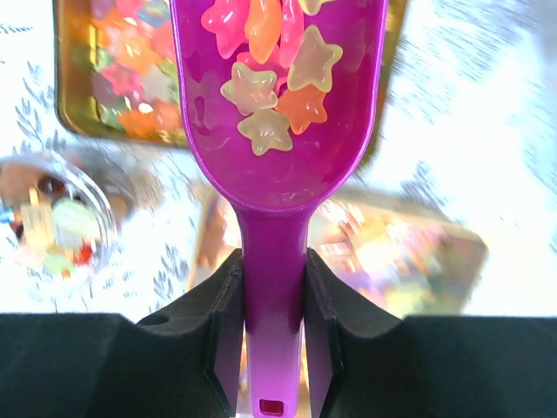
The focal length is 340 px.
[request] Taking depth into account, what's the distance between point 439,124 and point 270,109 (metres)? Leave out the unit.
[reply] 0.192
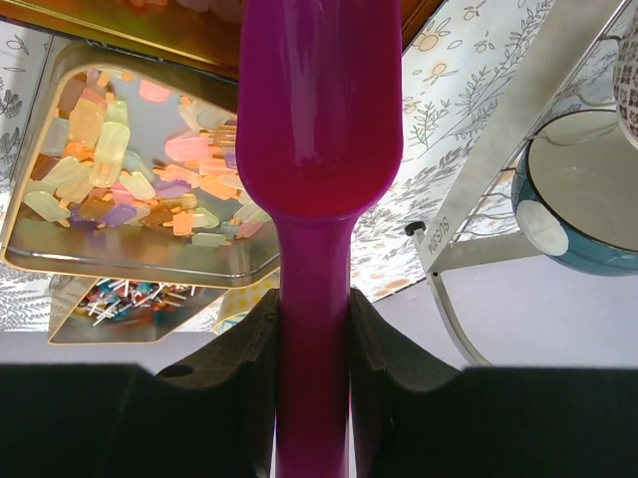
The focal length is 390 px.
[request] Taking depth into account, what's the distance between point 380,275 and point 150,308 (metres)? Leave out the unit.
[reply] 0.314
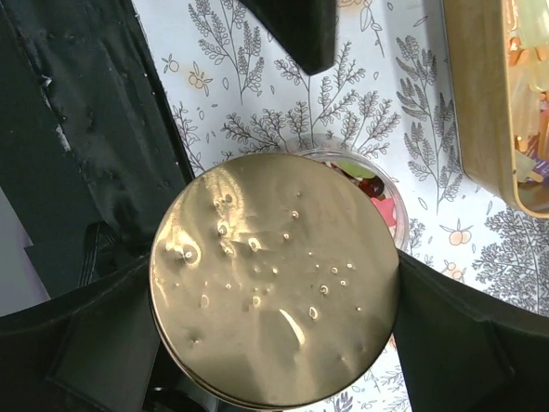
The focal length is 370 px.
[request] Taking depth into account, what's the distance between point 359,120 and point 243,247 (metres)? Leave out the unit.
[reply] 0.135
